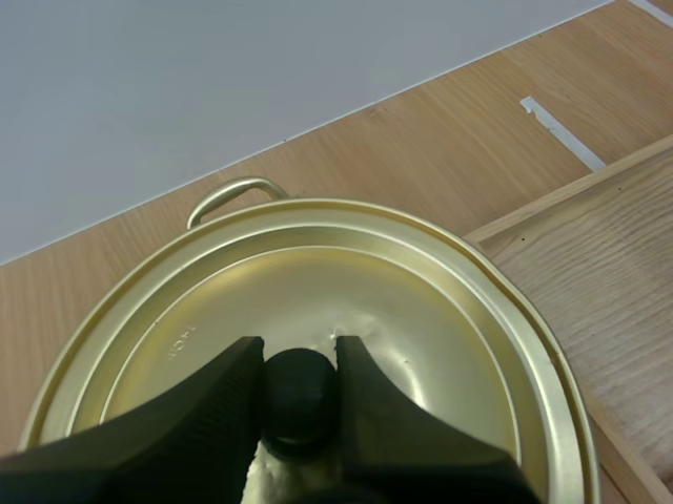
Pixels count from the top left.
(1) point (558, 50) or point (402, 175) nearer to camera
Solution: point (402, 175)
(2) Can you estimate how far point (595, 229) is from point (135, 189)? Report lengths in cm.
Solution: 31.9
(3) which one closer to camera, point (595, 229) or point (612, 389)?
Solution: point (612, 389)
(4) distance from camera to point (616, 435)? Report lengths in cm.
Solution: 19.0
